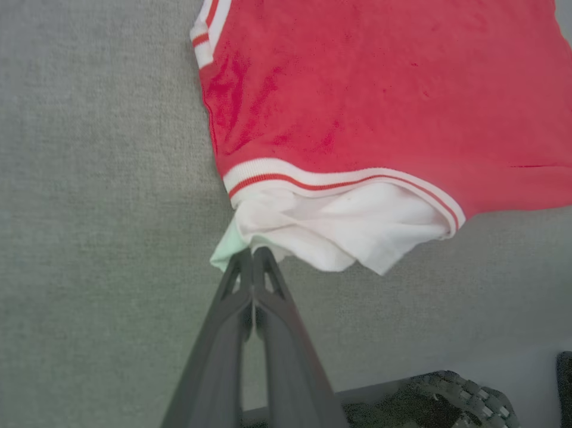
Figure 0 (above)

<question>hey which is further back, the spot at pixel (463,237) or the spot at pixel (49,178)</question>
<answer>the spot at pixel (463,237)</answer>
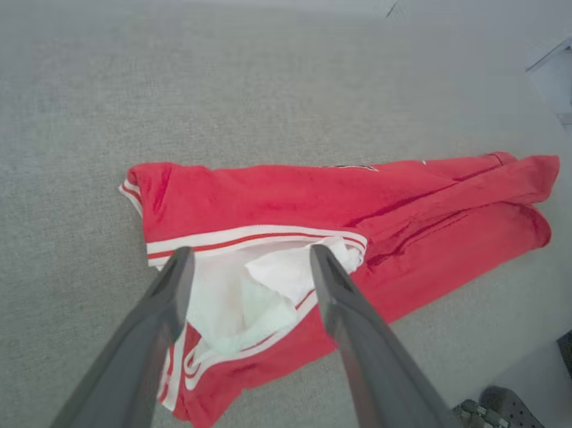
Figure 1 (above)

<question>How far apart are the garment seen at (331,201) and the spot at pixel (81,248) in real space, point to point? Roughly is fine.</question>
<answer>0.20 meters</answer>
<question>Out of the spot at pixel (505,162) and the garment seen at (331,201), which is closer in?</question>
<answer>the garment seen at (331,201)</answer>
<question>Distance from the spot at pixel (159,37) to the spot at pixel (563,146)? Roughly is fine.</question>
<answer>0.67 meters</answer>
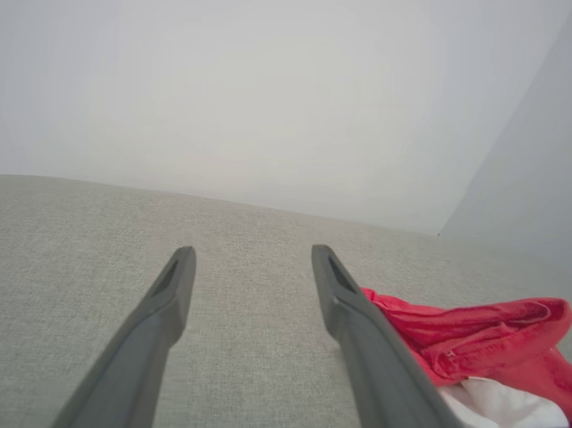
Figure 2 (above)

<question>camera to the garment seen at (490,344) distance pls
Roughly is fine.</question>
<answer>0.20 meters</answer>
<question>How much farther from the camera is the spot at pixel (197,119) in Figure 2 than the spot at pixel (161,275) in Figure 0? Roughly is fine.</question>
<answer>0.38 meters</answer>
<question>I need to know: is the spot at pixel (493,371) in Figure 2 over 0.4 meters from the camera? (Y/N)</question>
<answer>N</answer>
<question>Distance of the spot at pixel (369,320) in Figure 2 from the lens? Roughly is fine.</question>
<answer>0.07 meters</answer>
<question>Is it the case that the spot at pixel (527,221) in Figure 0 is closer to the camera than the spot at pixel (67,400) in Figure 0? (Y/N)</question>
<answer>N</answer>
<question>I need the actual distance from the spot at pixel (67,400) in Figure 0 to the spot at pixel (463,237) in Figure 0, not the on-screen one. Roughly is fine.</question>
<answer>0.27 meters</answer>
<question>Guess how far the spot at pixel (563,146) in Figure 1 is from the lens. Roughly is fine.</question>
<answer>0.53 meters</answer>
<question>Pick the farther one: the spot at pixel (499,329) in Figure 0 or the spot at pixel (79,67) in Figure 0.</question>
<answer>the spot at pixel (499,329) in Figure 0</answer>
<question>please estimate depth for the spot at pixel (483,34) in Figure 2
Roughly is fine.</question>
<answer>0.55 meters</answer>
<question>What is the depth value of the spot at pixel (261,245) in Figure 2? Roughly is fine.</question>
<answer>0.34 meters</answer>
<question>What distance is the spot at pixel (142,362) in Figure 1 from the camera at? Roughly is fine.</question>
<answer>0.06 meters</answer>
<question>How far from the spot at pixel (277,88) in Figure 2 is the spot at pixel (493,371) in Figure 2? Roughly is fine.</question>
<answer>0.50 meters</answer>
